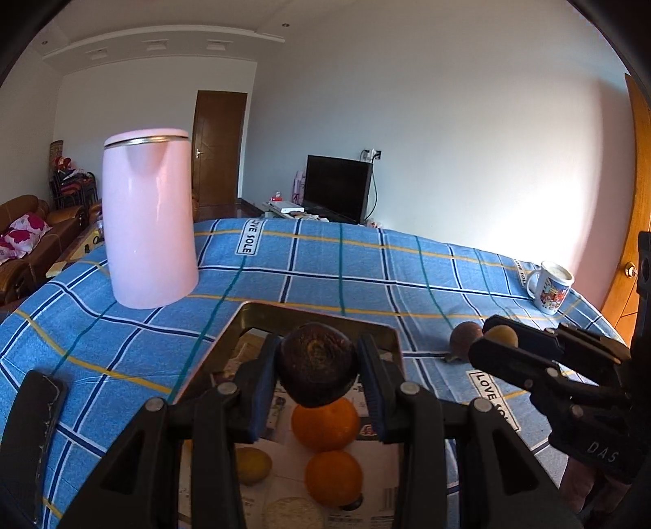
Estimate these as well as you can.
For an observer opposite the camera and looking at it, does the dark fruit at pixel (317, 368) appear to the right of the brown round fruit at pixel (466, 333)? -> yes
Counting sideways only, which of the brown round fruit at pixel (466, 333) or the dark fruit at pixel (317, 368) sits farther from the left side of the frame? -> the brown round fruit
